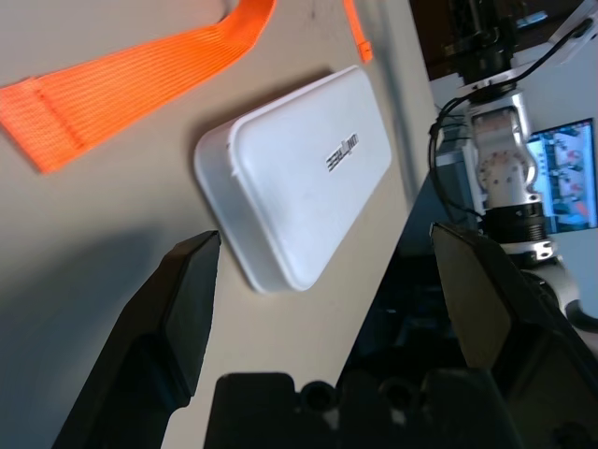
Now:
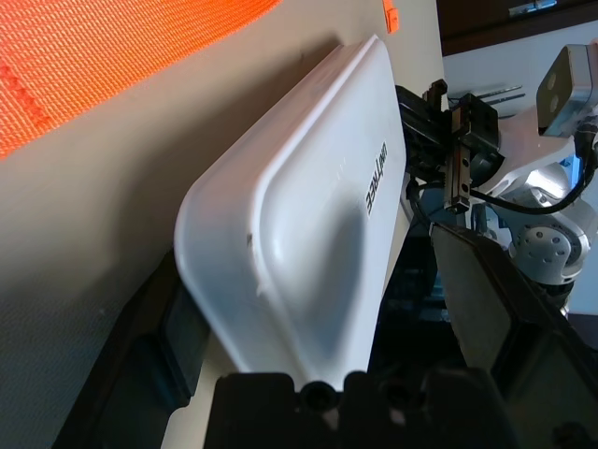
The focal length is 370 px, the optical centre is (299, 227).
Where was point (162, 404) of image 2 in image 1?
on the gripper
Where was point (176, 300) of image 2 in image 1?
on the gripper
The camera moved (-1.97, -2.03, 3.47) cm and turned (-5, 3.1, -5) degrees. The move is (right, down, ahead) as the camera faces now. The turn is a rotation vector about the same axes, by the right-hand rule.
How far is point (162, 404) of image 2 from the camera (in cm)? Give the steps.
In image 1: it moves with the camera, so can't triangulate
Depth by eye ≈ 8.3 cm
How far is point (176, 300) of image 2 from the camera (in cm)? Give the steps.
In image 1: it moves with the camera, so can't triangulate
Depth by eye ≈ 8.6 cm
